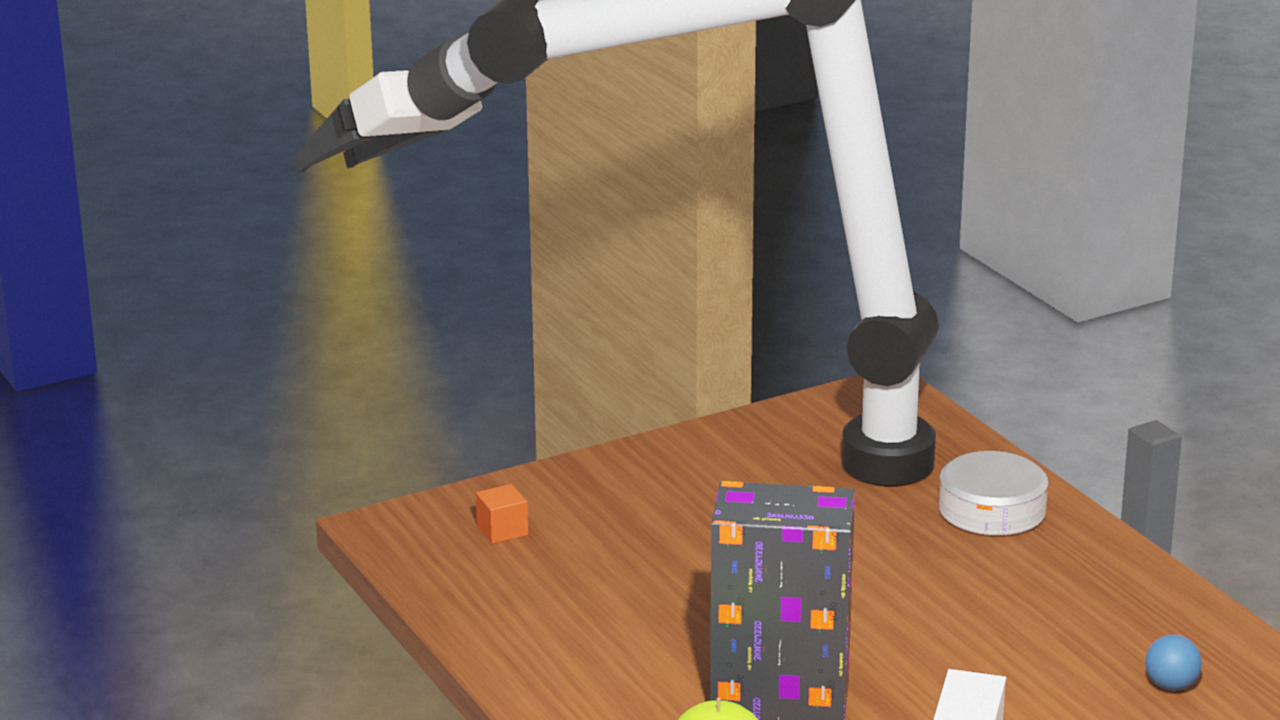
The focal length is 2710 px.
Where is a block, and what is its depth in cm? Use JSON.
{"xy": [501, 513], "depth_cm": 212.3}
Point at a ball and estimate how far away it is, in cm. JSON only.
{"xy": [1173, 662], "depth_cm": 191.8}
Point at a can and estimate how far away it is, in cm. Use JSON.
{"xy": [993, 493], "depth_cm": 212.7}
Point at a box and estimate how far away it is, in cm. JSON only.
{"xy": [782, 599], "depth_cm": 186.0}
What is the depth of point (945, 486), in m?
2.144
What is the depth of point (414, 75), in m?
2.157
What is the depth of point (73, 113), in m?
5.108
